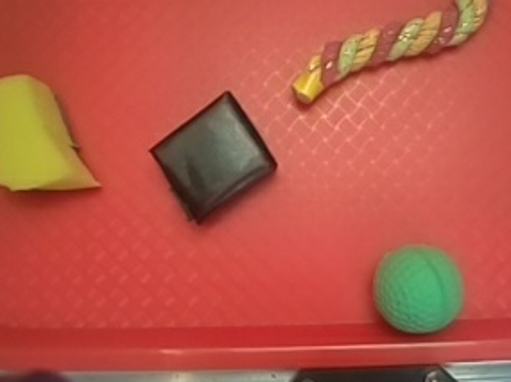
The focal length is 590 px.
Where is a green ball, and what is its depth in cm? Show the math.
Location: (420, 287)
Edges: (373, 290), (463, 290)
Apparent size = 463 − 373 = 90 px
Physical size ≈ 3.9 cm
Depth = focal length × physical size / apparent size = 590 × 3.9 / 90 = 25.6 cm
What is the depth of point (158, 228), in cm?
29.1
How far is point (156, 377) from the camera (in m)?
0.287
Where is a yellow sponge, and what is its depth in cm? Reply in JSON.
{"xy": [31, 135], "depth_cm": 27.2}
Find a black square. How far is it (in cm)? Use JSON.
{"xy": [214, 153], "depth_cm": 28.1}
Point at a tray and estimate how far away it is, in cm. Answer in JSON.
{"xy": [320, 336], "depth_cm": 28.0}
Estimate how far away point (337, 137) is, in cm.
29.7
